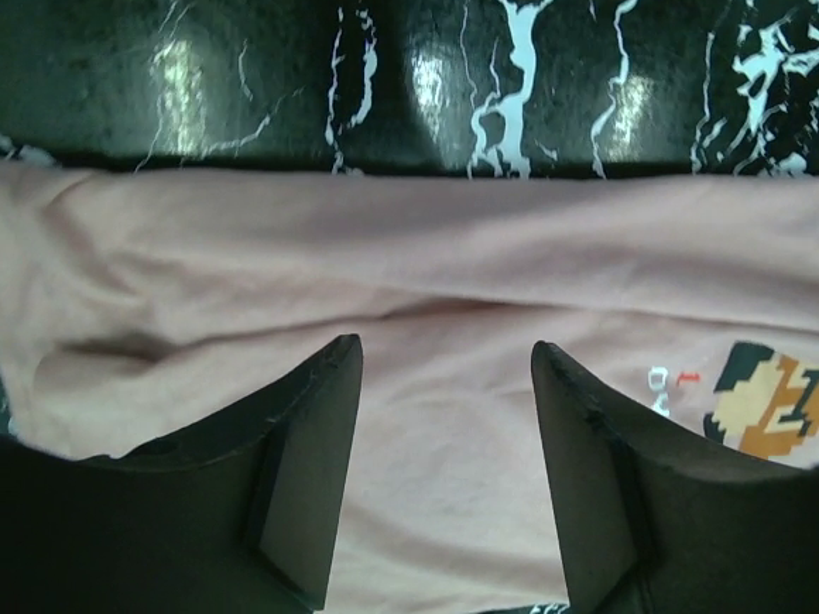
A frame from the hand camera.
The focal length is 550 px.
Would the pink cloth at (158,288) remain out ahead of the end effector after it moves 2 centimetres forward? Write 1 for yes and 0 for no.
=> 1
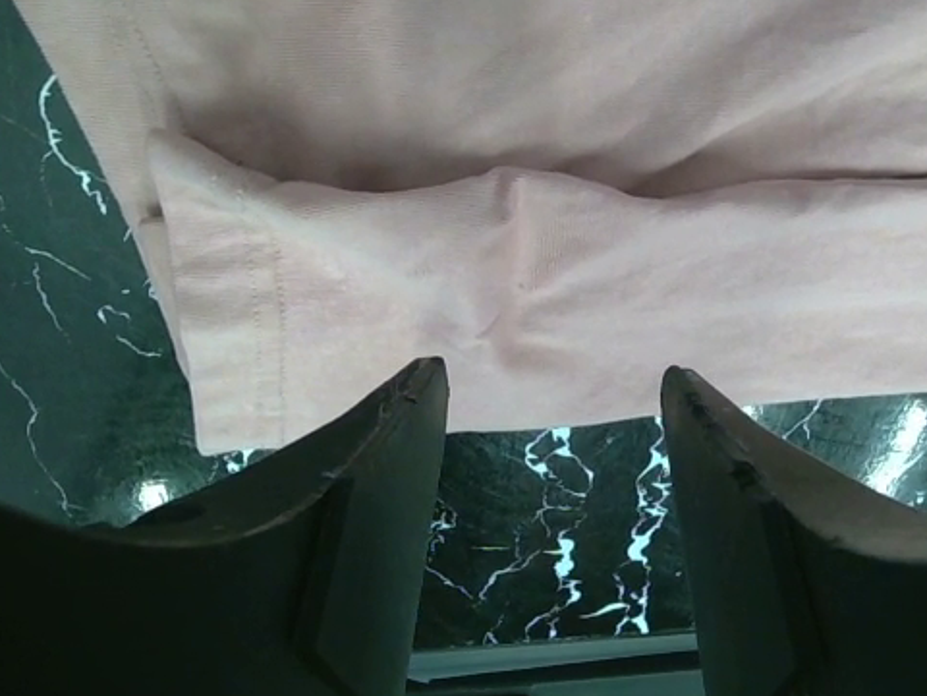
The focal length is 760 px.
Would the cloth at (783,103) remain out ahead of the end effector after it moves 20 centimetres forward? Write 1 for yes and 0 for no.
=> 0
